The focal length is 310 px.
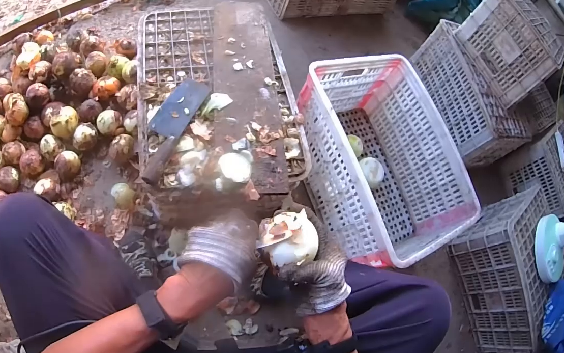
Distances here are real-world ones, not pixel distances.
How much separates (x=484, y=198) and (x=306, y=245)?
7.610 ft

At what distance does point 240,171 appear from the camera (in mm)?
572

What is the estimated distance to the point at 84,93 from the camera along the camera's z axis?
0.784 metres

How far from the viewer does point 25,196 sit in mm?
289

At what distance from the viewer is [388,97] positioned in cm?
94.0

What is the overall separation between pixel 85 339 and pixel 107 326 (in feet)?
0.104

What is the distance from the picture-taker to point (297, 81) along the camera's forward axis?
106.8 cm

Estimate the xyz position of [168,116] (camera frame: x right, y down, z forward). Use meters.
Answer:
(-0.224, -0.120, 0.587)

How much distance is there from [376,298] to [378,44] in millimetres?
1174

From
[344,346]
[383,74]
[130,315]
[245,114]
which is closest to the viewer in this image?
[130,315]

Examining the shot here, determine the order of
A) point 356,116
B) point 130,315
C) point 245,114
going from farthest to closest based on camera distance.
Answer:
point 356,116 → point 245,114 → point 130,315

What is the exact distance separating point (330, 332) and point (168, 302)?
8.16 inches

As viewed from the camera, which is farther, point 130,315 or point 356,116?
point 356,116

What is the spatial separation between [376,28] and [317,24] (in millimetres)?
330

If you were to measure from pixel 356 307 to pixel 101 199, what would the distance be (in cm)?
69.6

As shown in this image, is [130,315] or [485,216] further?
[485,216]

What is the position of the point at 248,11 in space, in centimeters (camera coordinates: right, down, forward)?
(-7.3, -42.8, 73.5)

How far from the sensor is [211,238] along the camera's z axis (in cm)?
36.1

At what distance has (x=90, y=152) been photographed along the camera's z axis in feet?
2.523

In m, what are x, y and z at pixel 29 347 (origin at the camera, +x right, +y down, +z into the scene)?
(-0.327, 0.244, 0.275)

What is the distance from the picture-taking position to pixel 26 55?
0.674 metres

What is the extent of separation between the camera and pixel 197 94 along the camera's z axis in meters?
0.627
